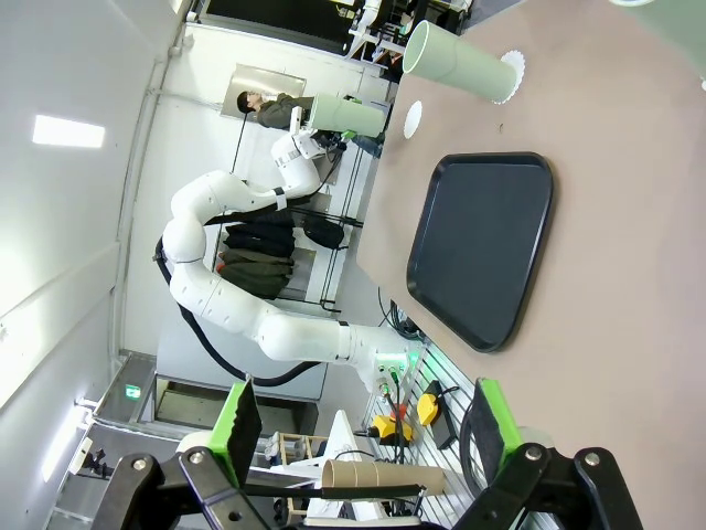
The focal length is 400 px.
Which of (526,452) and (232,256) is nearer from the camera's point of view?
(526,452)

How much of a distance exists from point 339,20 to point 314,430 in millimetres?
4853

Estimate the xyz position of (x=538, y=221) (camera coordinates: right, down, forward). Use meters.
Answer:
(0.218, -0.068, 0.442)

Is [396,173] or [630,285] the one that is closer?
[630,285]

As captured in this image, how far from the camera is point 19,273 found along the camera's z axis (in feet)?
6.49

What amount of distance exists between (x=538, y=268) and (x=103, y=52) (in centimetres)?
342.0

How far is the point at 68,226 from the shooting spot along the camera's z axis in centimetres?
261.9

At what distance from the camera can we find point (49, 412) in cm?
256.0

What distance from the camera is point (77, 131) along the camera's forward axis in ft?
7.88

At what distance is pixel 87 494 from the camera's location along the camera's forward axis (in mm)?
2682

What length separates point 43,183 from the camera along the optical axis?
2116mm

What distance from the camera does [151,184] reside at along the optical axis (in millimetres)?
3960

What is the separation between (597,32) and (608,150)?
0.17 metres

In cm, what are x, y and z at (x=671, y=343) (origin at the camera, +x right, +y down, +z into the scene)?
(25.5, 5.3, 25.0)

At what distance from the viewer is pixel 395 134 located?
1.02 metres

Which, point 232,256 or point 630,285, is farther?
point 232,256

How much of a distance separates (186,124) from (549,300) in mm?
4389

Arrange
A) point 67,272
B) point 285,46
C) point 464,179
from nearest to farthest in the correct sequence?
1. point 464,179
2. point 67,272
3. point 285,46

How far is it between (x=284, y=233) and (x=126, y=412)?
277.0 cm

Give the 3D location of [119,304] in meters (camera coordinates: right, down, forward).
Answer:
(-2.724, 0.299, 4.071)

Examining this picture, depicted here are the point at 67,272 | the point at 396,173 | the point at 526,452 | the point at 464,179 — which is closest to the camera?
the point at 526,452

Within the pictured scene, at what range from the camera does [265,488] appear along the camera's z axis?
615 millimetres

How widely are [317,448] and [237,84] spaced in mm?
3861
